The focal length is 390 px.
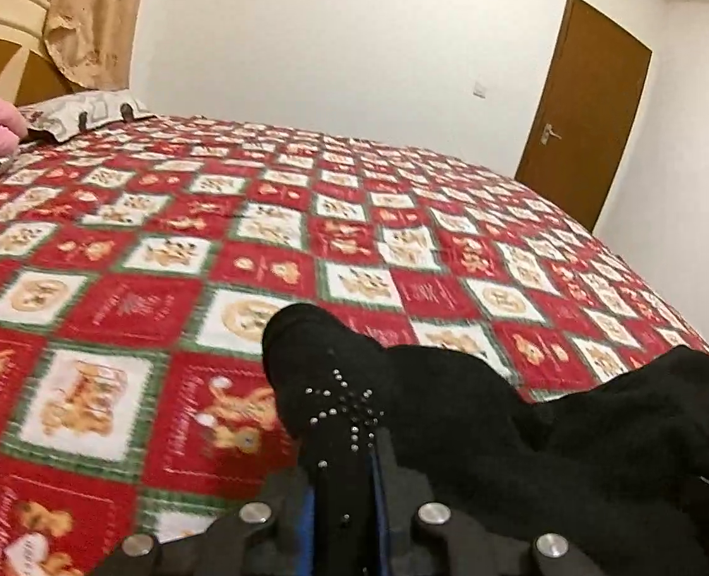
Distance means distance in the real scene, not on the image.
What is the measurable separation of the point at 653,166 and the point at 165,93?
3.278 m

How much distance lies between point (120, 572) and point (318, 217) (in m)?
0.511

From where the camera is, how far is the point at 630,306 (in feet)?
1.865

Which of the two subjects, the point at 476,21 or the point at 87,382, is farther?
the point at 476,21

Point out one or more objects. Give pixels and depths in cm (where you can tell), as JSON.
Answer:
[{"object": "pants", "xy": [483, 415]}, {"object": "bedspread", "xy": [117, 300], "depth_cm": 26.5}]

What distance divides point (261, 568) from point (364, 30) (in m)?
2.479

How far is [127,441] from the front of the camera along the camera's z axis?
0.561 ft

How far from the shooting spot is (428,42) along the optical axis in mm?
2015

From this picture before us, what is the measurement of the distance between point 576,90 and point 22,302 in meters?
3.028

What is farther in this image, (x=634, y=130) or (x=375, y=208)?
(x=634, y=130)

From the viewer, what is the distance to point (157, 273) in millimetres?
309

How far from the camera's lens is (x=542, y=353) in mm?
339

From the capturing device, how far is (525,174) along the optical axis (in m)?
2.481

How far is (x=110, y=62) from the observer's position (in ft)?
4.077

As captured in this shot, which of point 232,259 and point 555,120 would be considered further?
point 555,120

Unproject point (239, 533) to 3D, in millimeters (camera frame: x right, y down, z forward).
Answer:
(-22, 46, 61)

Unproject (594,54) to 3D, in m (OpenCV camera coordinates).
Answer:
(1.701, -1.753, 2.007)

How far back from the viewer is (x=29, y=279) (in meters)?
0.257
